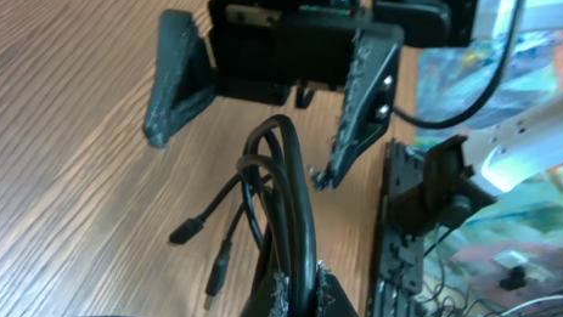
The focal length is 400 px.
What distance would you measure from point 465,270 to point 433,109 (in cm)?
90.4

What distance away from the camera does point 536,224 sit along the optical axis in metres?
1.325

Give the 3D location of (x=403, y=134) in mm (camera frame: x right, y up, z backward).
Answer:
(220, 44, -698)

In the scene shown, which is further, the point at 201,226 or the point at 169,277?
the point at 201,226

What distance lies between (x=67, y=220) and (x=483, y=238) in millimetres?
1488

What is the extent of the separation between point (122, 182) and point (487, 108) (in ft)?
3.166

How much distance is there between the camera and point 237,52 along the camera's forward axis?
0.849 feet

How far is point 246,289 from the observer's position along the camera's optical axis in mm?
424

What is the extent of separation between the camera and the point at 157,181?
43.9 centimetres

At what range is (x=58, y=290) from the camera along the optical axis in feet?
1.144

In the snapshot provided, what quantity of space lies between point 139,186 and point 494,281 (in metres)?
1.681

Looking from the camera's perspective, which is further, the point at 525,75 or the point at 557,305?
the point at 557,305

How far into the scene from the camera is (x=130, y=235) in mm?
398

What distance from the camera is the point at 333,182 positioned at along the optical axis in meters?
0.187

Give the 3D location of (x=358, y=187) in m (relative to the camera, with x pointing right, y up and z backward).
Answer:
(0.113, -0.043, -0.576)

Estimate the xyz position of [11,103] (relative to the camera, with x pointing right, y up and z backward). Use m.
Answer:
(-0.268, 0.055, -0.408)

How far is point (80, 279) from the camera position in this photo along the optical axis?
1.182 ft

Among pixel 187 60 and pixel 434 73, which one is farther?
pixel 434 73

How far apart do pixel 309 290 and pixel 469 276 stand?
1854mm

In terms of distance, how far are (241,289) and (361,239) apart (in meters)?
0.189

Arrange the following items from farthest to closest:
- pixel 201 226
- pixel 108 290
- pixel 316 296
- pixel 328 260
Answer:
pixel 328 260 > pixel 201 226 > pixel 108 290 > pixel 316 296

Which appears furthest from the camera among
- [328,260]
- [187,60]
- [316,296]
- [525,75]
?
[525,75]

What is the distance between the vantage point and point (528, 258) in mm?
1473
